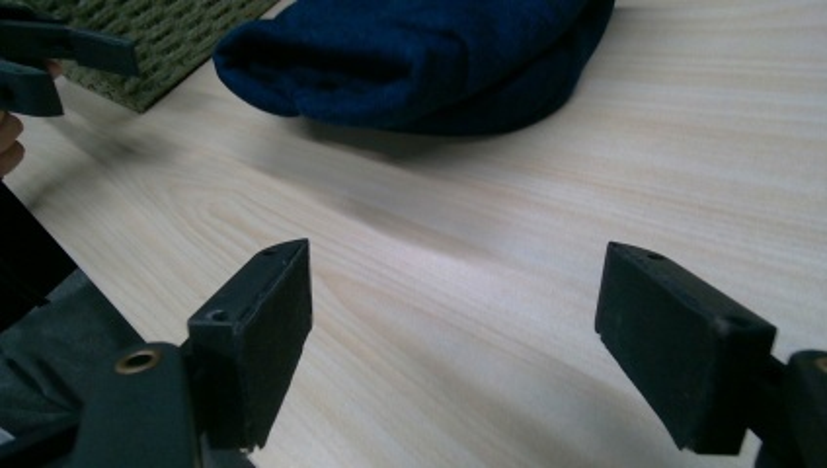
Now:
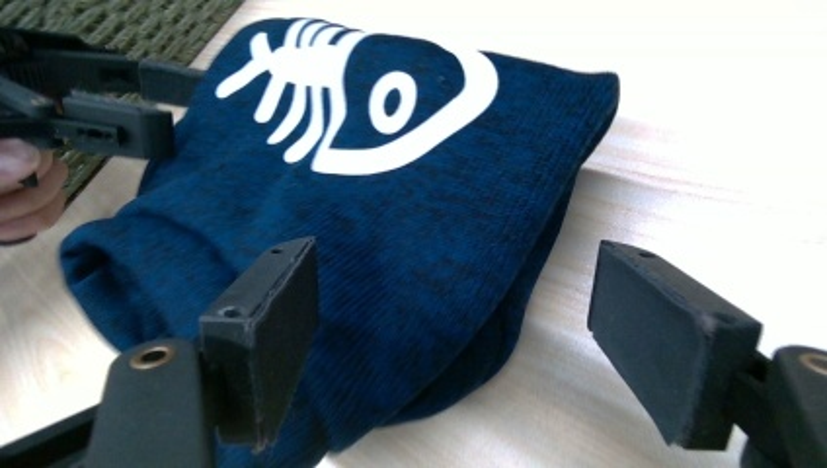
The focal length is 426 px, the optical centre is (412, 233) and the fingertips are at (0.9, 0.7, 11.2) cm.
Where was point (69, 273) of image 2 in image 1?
[220, 66]
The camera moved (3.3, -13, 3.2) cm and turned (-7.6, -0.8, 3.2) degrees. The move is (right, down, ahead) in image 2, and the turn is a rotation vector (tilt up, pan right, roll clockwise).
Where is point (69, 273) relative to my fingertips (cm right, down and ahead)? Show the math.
Same point in image 1: (220, 66)
Lens distortion: small
Corrected for the turn = (220, 66) rotated by (7.6, 0.8, -3.2) degrees = (204, 10)
Disparity in y = 10 - 273 = -263 px
Pixels from centre = 10 - 233 = -223 px
Depth = (focal length * move down - pixels from centre * move ahead) / disparity = (426 * (-13) - (-223) * 3.2) / (-263) = (-5538 - (-713.6)) / (-263) = -4824.4 / (-263) = 18.3 cm
Right of the camera ≈ -14.9 cm
Down from the camera ≈ 1.8 cm
Offset = (right, down, depth) - fingertips = (-14.9, 1.8, 18.3) - (0.9, 0.7, 11.2) = (-15.8, 1.1, 7.1) cm
Would the fingertips close on that exact spot? no
